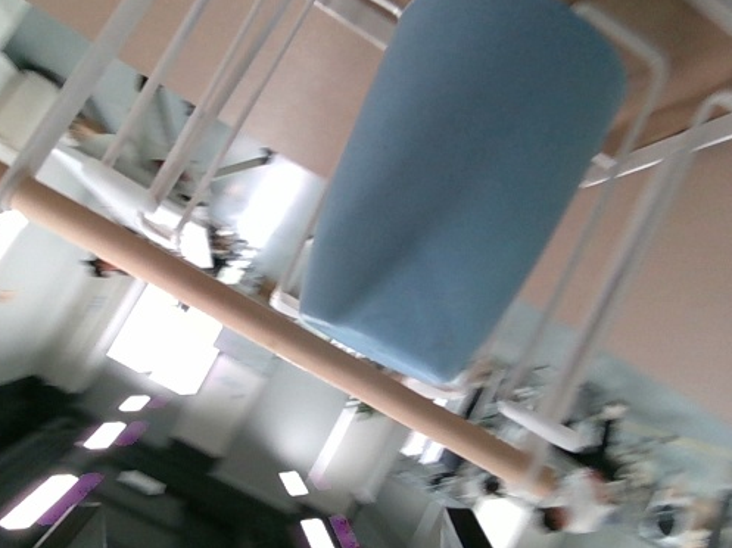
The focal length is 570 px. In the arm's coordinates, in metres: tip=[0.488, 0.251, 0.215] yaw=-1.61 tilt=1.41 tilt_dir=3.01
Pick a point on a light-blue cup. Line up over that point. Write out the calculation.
Light-blue cup: at (495, 95)
Spot straight below the gripper: (377, 331)
Gap right in the picture ~ -0.003 m
Gap up in the picture ~ 0.011 m
Picture right, in the arm's axes = (cos(yaw), sin(yaw)) = (cos(-1.61), sin(-1.61)) = (-0.039, -0.999)
Picture up, in the arm's axes = (-sin(yaw), cos(yaw)) = (0.999, -0.039)
Move = gap right * picture right + gap up * picture up = -0.003 * (-0.039, -0.999) + 0.011 * (0.999, -0.039) = (0.011, 0.003) m
Target = tip + move = (0.488, 0.251) + (0.011, 0.003) = (0.499, 0.254) m
Length of the move = sqrt(0.011**2 + 0.003**2) = 0.011 m
Already lined up (within 0.02 m)? 0.011 < 0.02, so yes
